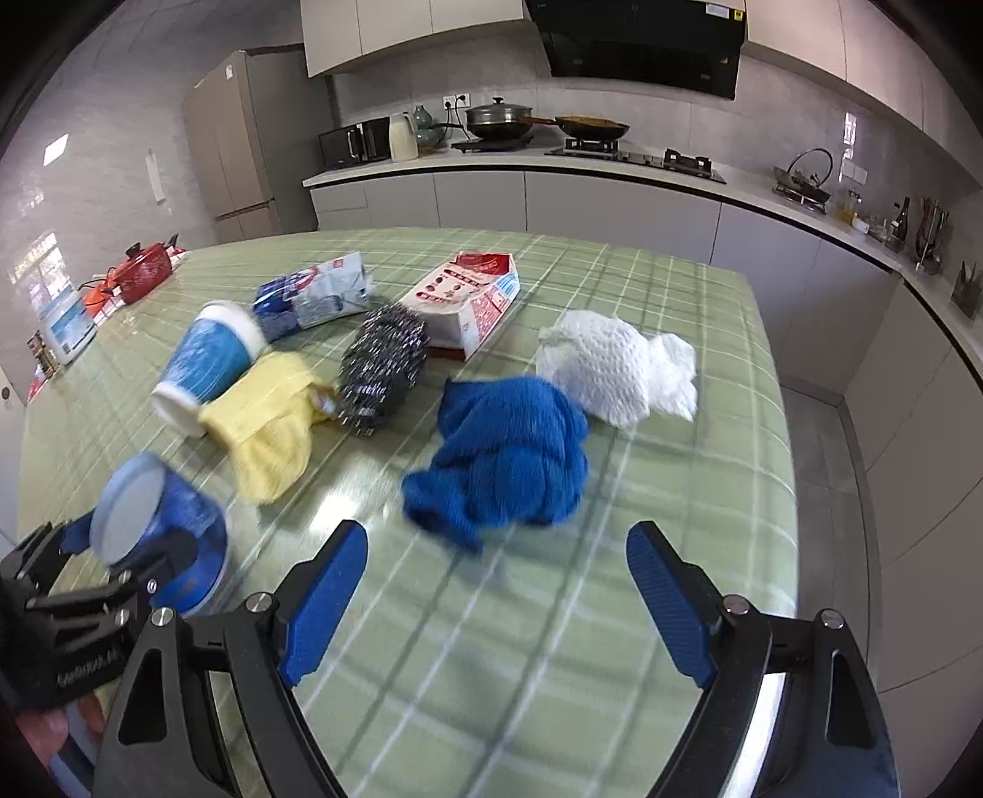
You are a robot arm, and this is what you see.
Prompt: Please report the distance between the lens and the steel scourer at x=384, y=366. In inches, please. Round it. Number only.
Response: 8

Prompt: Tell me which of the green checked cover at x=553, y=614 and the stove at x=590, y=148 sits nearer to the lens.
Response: green checked cover

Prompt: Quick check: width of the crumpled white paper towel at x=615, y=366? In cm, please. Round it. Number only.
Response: 5

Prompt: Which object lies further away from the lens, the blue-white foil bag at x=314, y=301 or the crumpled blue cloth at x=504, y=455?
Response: blue-white foil bag

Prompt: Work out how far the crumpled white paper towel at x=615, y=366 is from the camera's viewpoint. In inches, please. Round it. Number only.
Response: 7

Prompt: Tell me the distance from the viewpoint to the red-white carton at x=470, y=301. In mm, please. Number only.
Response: 228

